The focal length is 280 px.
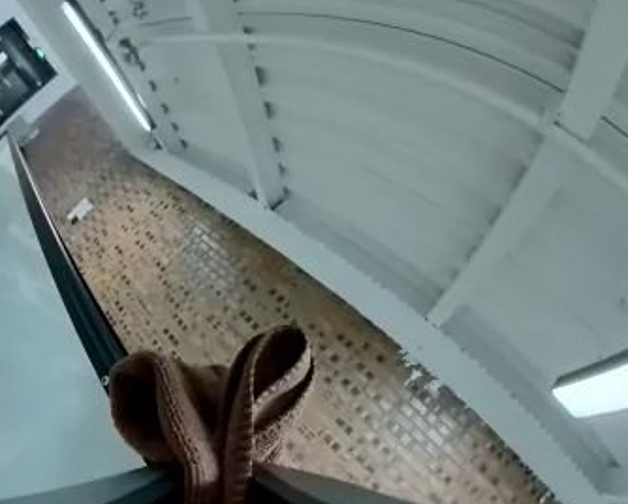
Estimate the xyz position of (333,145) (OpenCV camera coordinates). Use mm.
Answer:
(122, -582, 1634)

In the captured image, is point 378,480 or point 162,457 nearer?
point 162,457

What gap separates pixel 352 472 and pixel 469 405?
76.4 cm

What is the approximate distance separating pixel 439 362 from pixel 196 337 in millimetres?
1511

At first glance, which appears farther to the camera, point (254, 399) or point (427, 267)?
point (427, 267)

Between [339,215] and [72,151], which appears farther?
[72,151]

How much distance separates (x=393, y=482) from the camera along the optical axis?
4.023 ft

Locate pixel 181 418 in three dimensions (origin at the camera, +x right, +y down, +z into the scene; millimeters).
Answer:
(-41, 54, 75)

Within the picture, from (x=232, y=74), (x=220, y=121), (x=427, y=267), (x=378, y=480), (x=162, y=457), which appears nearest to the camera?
(x=162, y=457)

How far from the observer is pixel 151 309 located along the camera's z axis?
5.820 feet

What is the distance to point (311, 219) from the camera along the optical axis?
2.214 metres

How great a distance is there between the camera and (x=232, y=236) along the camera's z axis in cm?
210.5

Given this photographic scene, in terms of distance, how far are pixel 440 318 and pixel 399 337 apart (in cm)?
26.4

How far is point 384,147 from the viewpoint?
55.94 inches

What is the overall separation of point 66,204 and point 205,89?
2.185 m

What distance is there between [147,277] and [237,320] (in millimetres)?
848

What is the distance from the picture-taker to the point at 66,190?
8.744 ft

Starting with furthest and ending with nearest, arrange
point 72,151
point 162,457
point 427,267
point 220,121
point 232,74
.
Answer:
point 72,151 > point 220,121 > point 427,267 > point 232,74 > point 162,457

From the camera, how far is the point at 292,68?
4.554ft

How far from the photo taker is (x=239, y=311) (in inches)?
69.75

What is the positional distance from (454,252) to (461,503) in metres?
1.316

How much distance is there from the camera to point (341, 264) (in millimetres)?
1995

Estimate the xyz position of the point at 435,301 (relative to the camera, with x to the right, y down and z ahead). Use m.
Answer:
(0.777, 0.286, 1.836)
